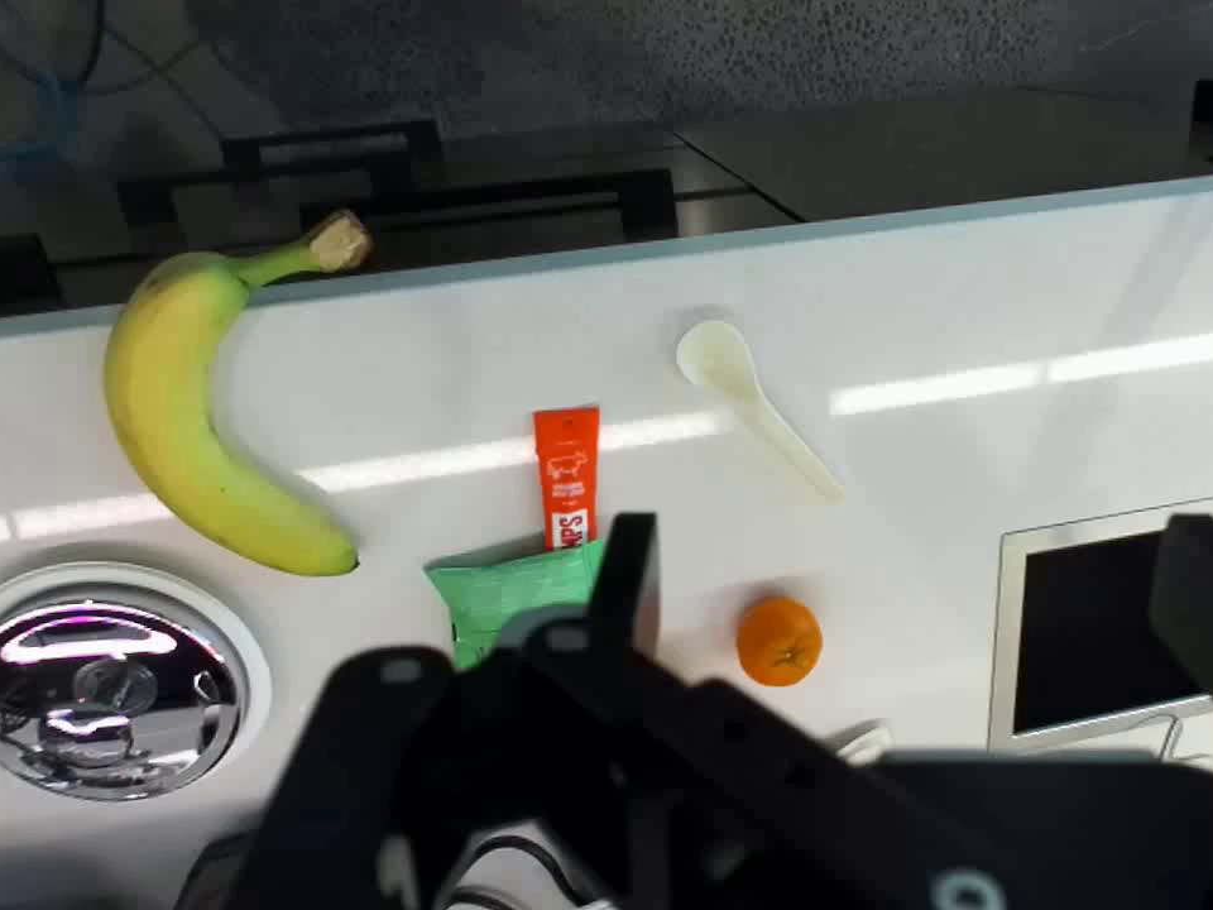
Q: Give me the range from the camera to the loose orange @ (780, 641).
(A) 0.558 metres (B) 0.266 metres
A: (A)
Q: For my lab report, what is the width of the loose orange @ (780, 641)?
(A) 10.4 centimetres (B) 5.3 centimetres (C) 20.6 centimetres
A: (B)
